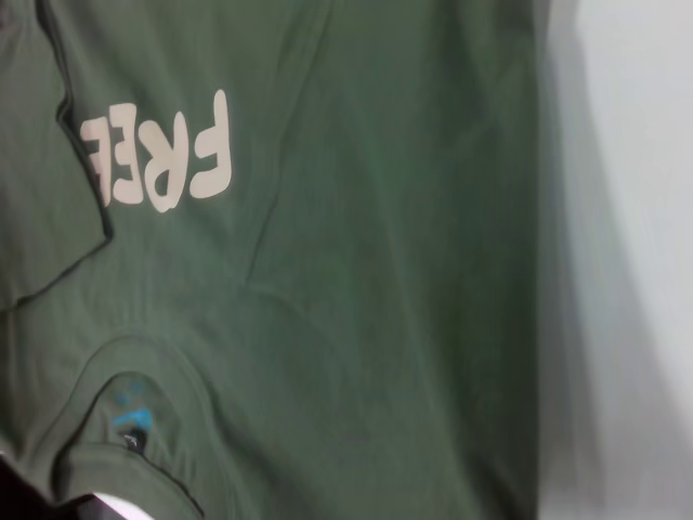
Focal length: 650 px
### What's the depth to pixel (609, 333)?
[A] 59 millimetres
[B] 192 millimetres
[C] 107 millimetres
[B]

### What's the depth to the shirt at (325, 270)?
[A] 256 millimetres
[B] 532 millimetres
[A]

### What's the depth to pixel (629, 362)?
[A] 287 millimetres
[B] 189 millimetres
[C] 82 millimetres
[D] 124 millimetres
[B]

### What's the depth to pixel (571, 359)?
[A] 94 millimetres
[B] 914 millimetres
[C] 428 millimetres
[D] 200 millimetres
[D]

